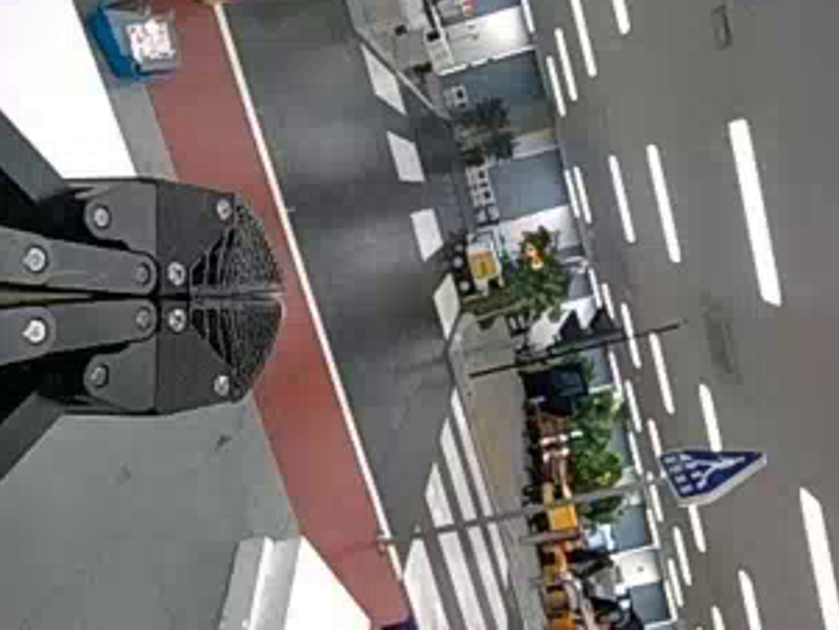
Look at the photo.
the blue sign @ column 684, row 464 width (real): 0.38 metres.
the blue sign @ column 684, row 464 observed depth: 3.14 metres.
